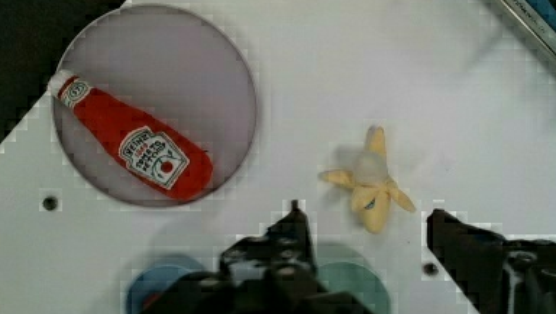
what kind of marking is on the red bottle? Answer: it has a white label with dark lettering on it.
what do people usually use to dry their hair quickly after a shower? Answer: a hair dryer
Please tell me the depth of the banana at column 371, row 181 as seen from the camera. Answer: About 0.538 metres from the camera.
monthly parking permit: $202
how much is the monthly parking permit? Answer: the monthly parking permit is $202.
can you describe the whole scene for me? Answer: a white tabletop is seen from above, with a red ketchup bottle lying on a round greyish plate and a small yellow and white item that looks like a peeled banana toy nearby. black gripper parts stick in from the bottom and right, partly covering a blue round container and a green one.
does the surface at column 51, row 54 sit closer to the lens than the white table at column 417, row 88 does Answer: no
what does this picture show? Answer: it's a top-down view of a white table with a red bottle on a plate, a small yellow and white toy-like item, and black gripper parts in front.
